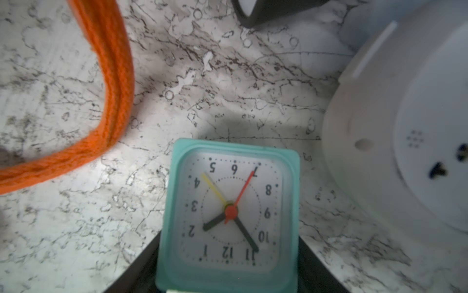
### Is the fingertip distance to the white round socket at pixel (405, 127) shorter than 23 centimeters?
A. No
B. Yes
B.

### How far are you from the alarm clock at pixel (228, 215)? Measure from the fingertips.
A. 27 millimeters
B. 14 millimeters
A.

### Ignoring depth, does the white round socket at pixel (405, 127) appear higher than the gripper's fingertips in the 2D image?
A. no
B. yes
B.

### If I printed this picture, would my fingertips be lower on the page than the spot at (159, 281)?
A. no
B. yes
A.

